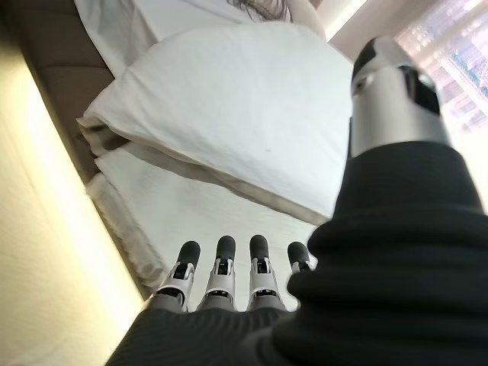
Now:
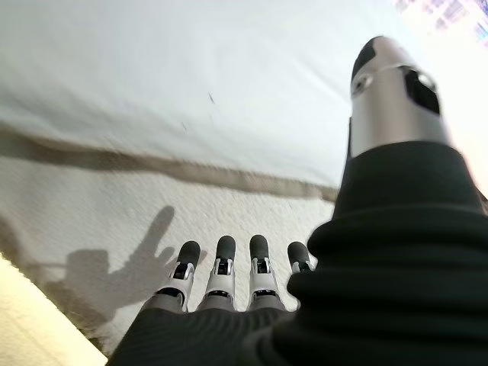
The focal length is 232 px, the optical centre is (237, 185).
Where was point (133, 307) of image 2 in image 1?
hidden
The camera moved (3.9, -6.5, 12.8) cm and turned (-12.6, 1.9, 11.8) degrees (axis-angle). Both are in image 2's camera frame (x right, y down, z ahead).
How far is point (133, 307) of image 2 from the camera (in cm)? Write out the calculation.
Match in image 1: hidden, so can't triangulate
Depth by eye ≈ 24.3 cm
